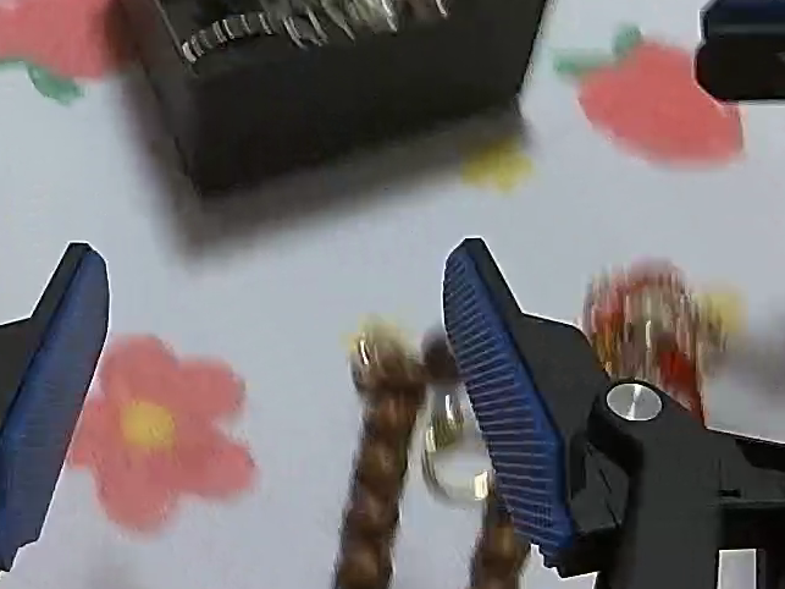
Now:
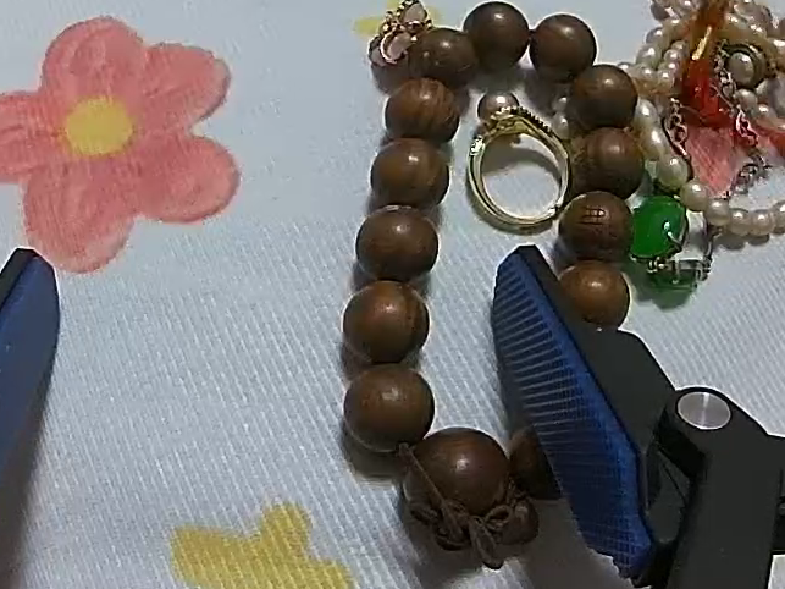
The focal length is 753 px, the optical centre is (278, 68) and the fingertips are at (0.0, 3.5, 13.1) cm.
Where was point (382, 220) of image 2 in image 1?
[360, 500]
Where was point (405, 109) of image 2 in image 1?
[374, 418]
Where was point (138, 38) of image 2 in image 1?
[173, 351]
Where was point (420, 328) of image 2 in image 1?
[386, 574]
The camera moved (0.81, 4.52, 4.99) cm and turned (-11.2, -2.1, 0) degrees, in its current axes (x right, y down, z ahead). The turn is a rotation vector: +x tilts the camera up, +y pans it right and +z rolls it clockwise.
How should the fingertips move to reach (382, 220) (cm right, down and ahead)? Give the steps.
Match in image 1: (360, 500)
Lens distortion: too large to triangulate
Depth ≈ 12.1 cm
Right of the camera = (x - centre x) × depth / focal length = (382 - 278) × 12.1 / 753 = 1.7 cm
Down from the camera = (y - centre y) × depth / focal length = (220 - 68) × 12.1 / 753 = 2.4 cm
From the fingertips = (right, down, depth) - fingertips = (1.7, 2.4, 12.1) - (0.0, 3.5, 13.1) = (1.7, -1.1, -1.0) cm
Would closing now pinch that exact spot? maybe
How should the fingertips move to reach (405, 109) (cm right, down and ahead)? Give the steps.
Match in image 1: (374, 418)
Lens distortion: too large to triangulate
Depth ≈ 13.5 cm
Right of the camera = (x - centre x) × depth / focal length = (405 - 278) × 13.5 / 753 = 2.3 cm
Down from the camera = (y - centre y) × depth / focal length = (109 - 68) × 13.5 / 753 = 0.7 cm
From the fingertips = (right, down, depth) - fingertips = (2.3, 0.7, 13.5) - (0.0, 3.5, 13.1) = (2.3, -2.8, 0.4) cm
Would closing now pinch that exact spot? no
